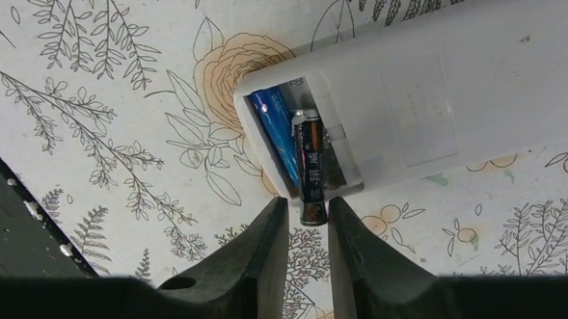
Is 3 cm more than the distance from the fingertips to the blue battery at pixel 267,97? (yes/no)
no

How far must the end effector move forward until its tips are level with the dark battery at pixel 307,124, in centimetres?
1.7 cm

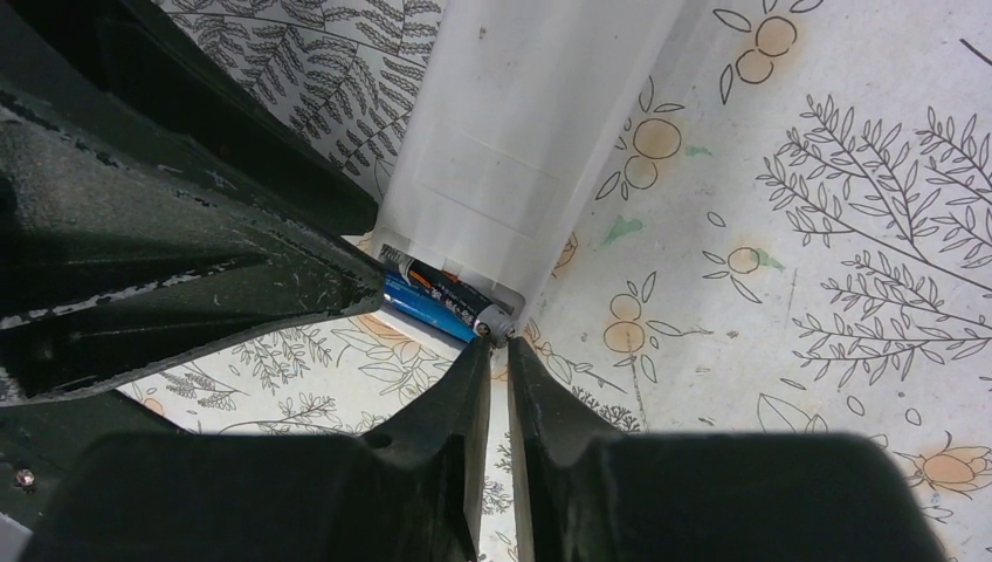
Is 1.6 cm more than the distance from the fingertips to the blue battery? (yes/no)
no

